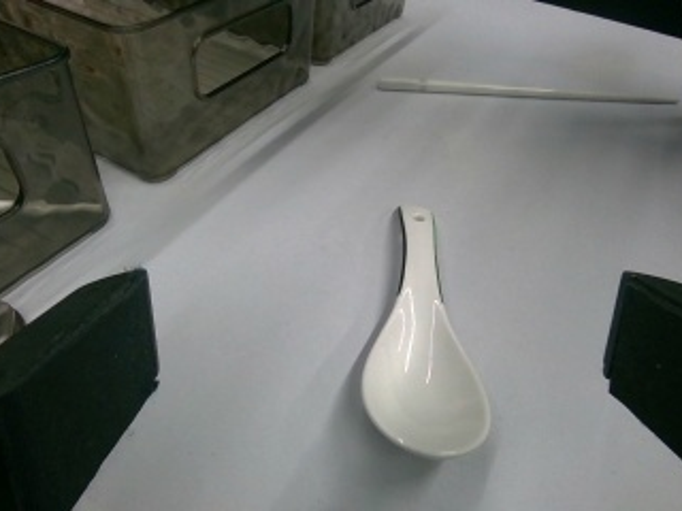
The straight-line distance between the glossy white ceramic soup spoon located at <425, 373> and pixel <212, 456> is 8 centimeters.
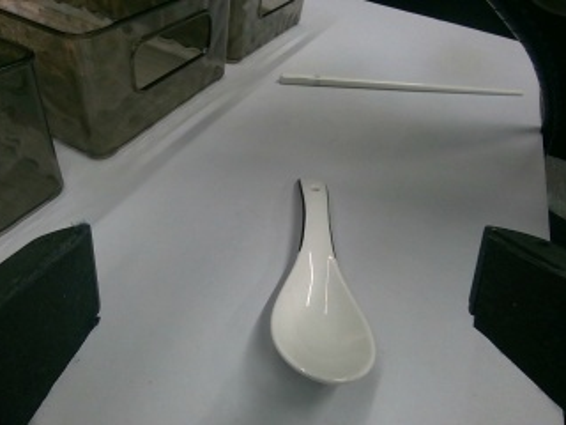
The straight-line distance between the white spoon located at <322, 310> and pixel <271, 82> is 22 centimeters.
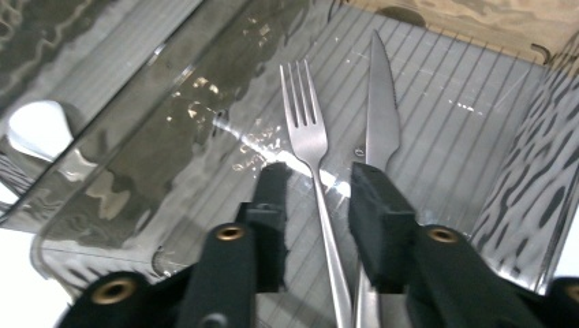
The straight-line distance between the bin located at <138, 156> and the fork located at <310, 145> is 10 centimeters.
